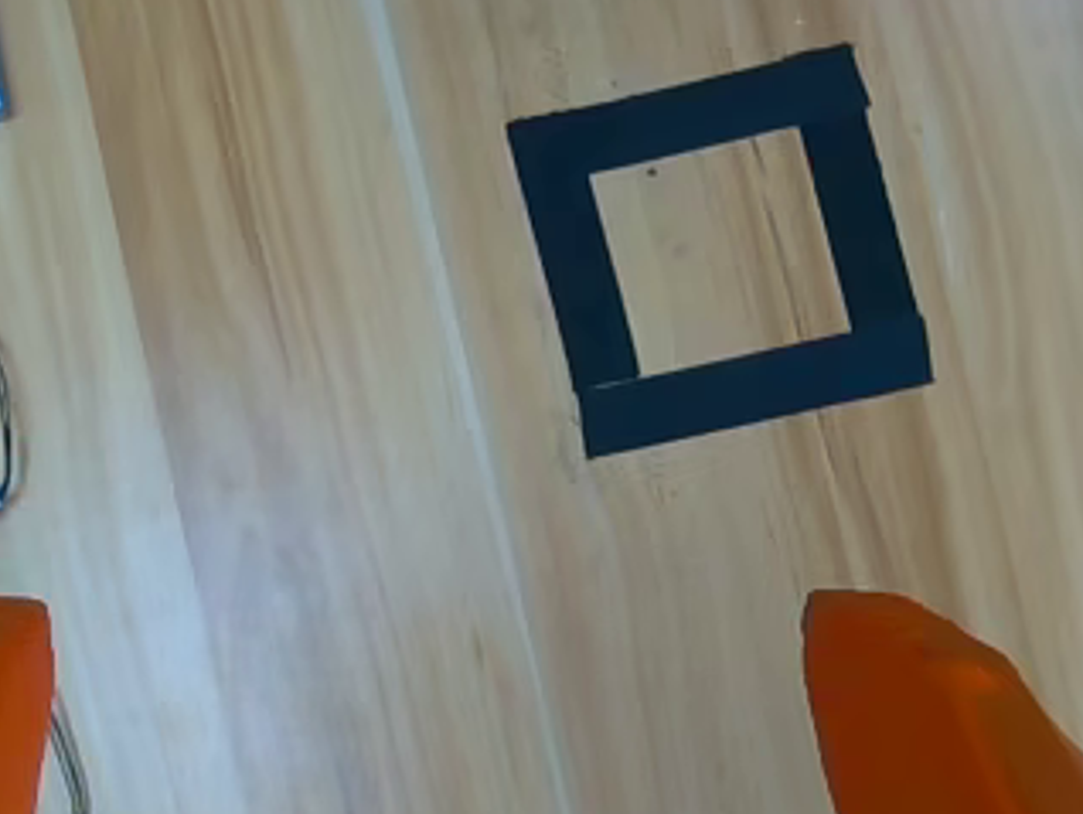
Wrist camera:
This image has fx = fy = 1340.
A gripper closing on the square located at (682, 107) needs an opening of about 101 millimeters.
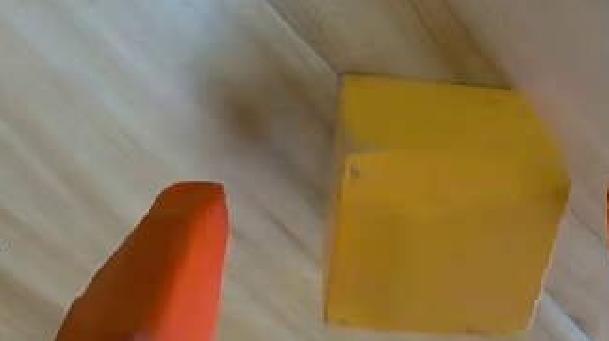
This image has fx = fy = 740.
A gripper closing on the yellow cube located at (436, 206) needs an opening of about 41 millimeters.
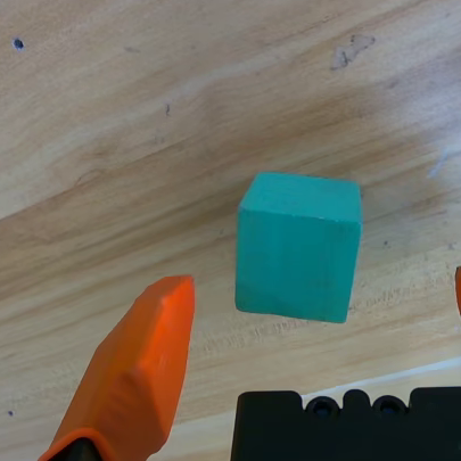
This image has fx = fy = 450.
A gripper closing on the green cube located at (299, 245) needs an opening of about 40 millimeters.
